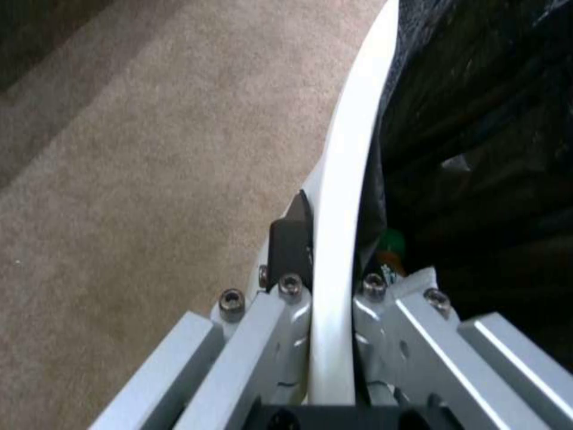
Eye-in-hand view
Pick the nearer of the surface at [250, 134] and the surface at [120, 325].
surface at [120, 325]

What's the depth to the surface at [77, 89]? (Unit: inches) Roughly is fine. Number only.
21

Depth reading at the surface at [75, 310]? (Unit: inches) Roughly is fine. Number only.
15

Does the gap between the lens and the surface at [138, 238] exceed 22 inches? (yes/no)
no

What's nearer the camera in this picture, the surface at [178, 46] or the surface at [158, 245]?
surface at [158, 245]

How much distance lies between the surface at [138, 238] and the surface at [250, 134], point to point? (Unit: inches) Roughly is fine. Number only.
9

